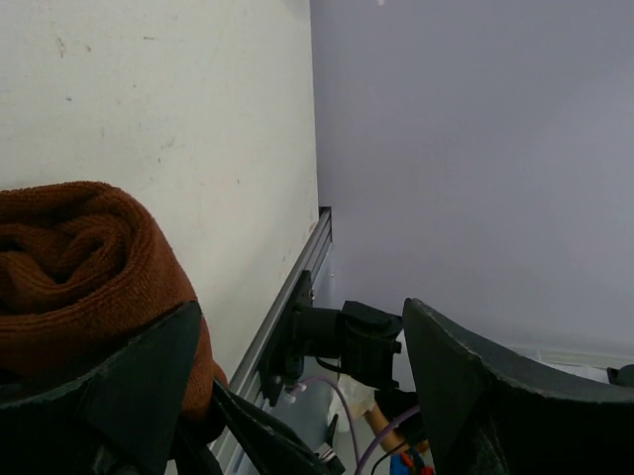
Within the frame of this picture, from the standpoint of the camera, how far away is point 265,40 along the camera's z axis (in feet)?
1.27

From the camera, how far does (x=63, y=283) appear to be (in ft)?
0.36

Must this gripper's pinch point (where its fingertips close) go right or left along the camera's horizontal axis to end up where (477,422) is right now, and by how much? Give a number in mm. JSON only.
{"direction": "right", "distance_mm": 41}

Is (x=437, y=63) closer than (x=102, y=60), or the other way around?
(x=102, y=60)

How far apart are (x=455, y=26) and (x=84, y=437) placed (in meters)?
0.65

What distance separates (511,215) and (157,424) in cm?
69.1

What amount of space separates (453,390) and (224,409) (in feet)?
0.40

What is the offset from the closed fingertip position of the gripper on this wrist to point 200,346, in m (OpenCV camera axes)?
(-0.045, 0.022, 0.019)

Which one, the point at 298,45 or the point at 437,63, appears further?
the point at 437,63

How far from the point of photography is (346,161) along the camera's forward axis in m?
0.69

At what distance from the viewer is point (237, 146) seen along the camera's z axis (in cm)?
33.5

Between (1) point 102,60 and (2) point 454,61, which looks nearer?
(1) point 102,60

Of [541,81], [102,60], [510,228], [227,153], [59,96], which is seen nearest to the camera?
[59,96]

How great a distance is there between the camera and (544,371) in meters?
0.08

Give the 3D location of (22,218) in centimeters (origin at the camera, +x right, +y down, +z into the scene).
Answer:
(-9.4, -0.7, 11.9)

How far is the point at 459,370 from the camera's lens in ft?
0.30

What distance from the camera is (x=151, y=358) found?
0.10 meters

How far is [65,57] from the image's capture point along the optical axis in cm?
16.2

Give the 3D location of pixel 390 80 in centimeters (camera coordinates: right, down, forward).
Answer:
(10.8, -25.7, 61.7)

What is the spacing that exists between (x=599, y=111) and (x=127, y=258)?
0.69m

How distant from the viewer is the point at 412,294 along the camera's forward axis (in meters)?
0.79

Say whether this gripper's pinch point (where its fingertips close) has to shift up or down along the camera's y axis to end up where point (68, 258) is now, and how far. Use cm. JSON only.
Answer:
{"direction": "up", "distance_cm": 1.9}

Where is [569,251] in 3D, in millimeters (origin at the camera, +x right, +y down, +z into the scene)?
(440, 20, 684)

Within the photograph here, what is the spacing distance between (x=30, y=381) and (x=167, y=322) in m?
0.04

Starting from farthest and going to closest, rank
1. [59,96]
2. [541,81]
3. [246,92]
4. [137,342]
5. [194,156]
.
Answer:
[541,81] > [246,92] > [194,156] > [59,96] > [137,342]

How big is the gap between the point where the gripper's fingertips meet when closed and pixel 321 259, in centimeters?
54.4

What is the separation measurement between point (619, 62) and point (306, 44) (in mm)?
445
